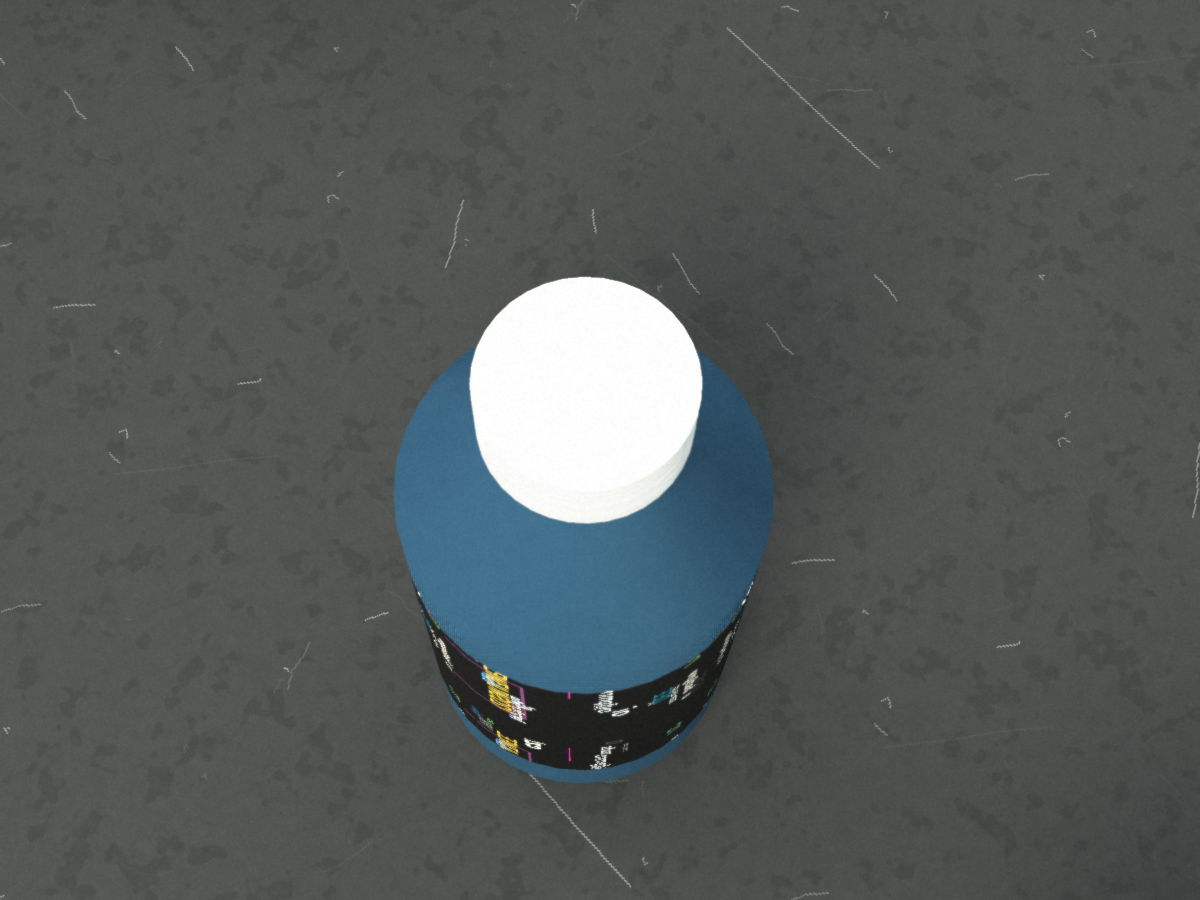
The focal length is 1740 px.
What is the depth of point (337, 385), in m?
0.372
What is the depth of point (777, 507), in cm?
36.4
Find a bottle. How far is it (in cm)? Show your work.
Pixel: (583, 529)
Edge pixels: (413, 582), (771, 472)
Apparent span = √((771 − 413)² + (582 − 472)²) = 375 px
Real span ≈ 5.6 cm
Distance = focal length × real span ÷ apparent span = 1740 × 5.6 ÷ 375 = 26.0 cm
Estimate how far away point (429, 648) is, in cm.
35.2
